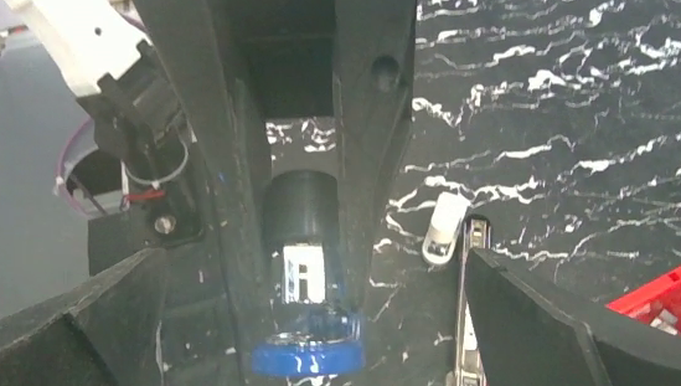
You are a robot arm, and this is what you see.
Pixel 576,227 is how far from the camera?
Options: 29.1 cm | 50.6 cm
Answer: 50.6 cm
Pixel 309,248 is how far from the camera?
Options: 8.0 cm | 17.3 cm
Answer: 17.3 cm
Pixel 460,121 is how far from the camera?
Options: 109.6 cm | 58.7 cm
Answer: 58.7 cm
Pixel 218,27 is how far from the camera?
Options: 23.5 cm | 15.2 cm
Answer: 15.2 cm
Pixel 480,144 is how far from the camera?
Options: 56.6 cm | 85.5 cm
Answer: 56.6 cm
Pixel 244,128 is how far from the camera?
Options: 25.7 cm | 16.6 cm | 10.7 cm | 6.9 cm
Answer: 16.6 cm
